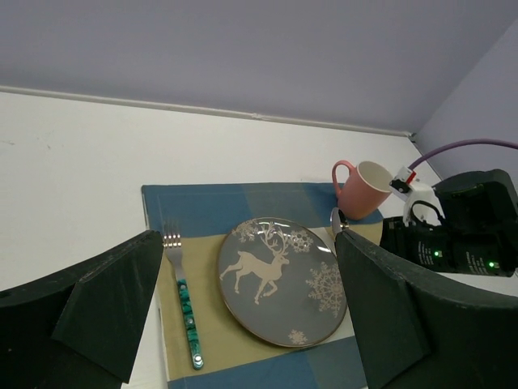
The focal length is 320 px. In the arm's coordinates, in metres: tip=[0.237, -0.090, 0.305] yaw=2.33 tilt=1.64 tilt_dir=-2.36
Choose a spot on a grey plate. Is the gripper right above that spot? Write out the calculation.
Grey plate: at (281, 288)
Going straight down, the gripper lands at: (176, 384)
Offset right in the picture: about 0.133 m
Offset up in the picture: about 0.139 m
Picture right, in the arm's axes = (cos(yaw), sin(yaw)) = (cos(2.33), sin(2.33)) = (-0.688, 0.725)
Picture up, in the arm's axes = (-sin(yaw), cos(yaw)) = (-0.725, -0.688)
Move = offset right * picture right + offset up * picture up = 0.133 * (-0.688, 0.725) + 0.139 * (-0.725, -0.688) = (-0.192, 0.001) m
Goal = tip + move = (0.237, -0.090) + (-0.192, 0.001) = (0.045, -0.089) m
Distance to move = sqrt((-0.192)^2 + 0.001^2) = 0.192 m
Lined up (within 0.02 m)? 0.192 >= 0.02, so no
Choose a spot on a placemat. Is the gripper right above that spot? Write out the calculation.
Placemat: at (239, 361)
Going straight down, the gripper lands at: (176, 384)
Offset right in the picture: about 0.074 m
Offset up in the picture: about 0.032 m
Picture right, in the arm's axes = (cos(yaw), sin(yaw)) = (cos(2.33), sin(2.33)) = (-0.688, 0.725)
Picture up, in the arm's axes = (-sin(yaw), cos(yaw)) = (-0.725, -0.688)
Move = offset right * picture right + offset up * picture up = 0.074 * (-0.688, 0.725) + 0.032 * (-0.725, -0.688) = (-0.074, 0.032) m
Goal = tip + move = (0.237, -0.090) + (-0.074, 0.032) = (0.163, -0.058) m
Distance to move = sqrt((-0.074)^2 + 0.032^2) = 0.081 m
Lined up (within 0.02 m)? 0.081 >= 0.02, so no
